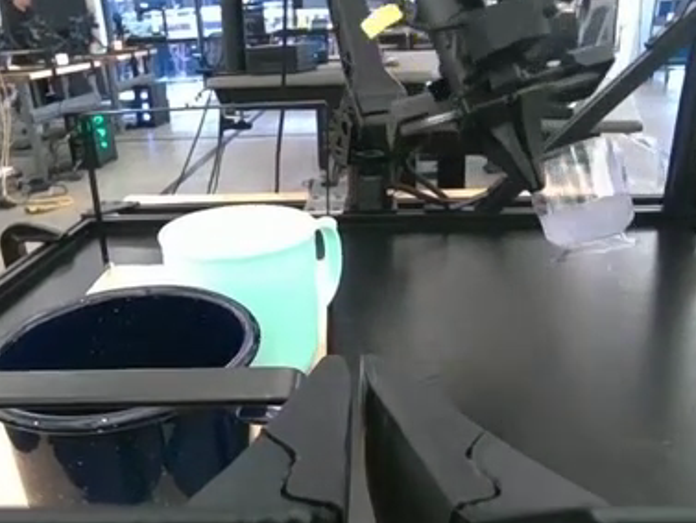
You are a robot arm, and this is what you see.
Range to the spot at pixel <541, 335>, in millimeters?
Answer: About 493 millimeters.
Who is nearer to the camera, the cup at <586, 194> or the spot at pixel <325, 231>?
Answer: The spot at pixel <325, 231>.
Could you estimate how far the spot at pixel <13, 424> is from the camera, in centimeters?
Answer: About 18.1 centimeters.
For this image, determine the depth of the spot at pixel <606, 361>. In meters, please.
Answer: About 0.456 meters.
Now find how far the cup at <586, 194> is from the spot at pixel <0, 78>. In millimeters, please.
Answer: About 4028 millimeters.
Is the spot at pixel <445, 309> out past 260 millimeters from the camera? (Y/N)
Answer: Y.
